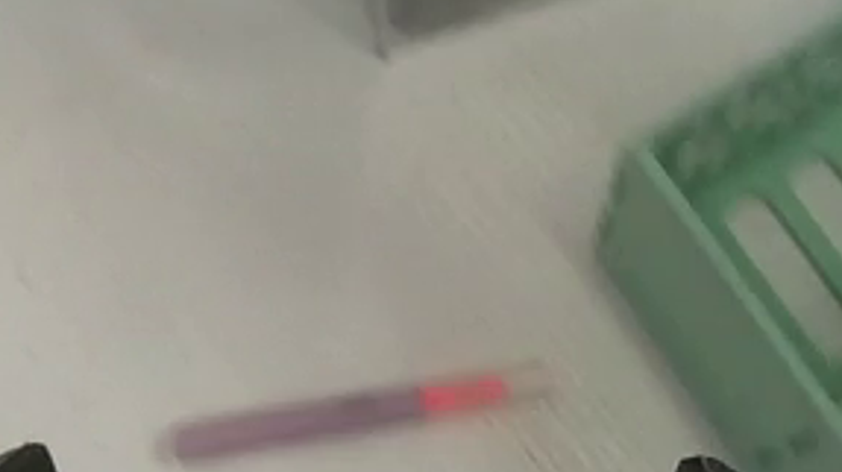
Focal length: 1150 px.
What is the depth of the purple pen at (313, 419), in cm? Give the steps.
True size ≈ 11.8 cm
Edges: (159, 448), (537, 379)
Apparent size = √((537 - 159)² + (448 - 379)²) = 384 px
Distance = focal length × true size / apparent size = 1150 × 11.8 / 384 = 35.3 cm
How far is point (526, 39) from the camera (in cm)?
37.5
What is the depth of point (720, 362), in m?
0.305
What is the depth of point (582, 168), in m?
0.365
